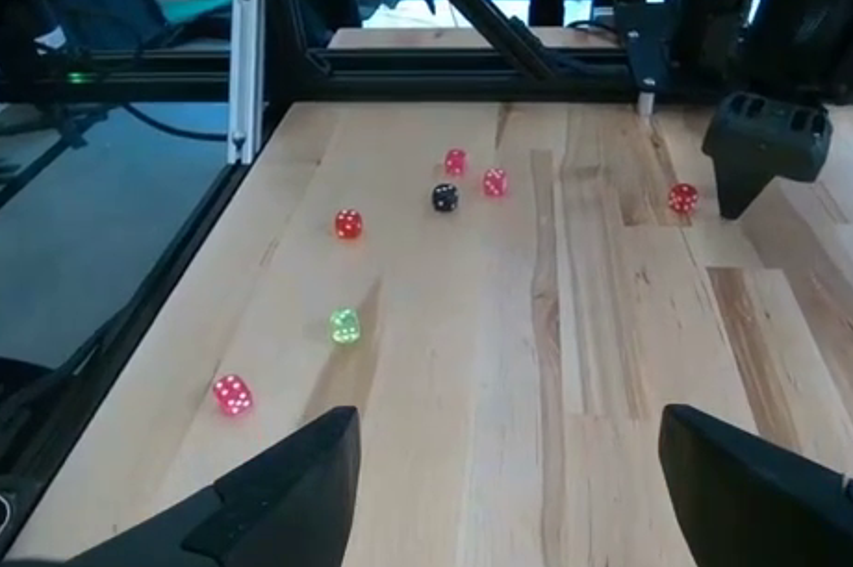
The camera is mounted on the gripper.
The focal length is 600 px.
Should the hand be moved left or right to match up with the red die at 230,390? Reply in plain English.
I'd say left.
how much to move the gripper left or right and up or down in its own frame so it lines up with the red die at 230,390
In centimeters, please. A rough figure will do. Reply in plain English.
Move 12 centimetres left and 7 centimetres down.
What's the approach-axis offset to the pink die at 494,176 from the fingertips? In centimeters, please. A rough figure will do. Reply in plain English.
32 centimetres from the fingertips.
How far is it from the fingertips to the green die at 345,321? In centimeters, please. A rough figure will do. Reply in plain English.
Distance is 22 centimetres.
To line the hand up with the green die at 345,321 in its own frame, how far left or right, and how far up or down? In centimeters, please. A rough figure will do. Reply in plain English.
Shift 7 centimetres left and 6 centimetres down.
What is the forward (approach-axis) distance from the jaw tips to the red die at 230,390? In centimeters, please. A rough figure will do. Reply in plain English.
The red die at 230,390 is 16 centimetres ahead.
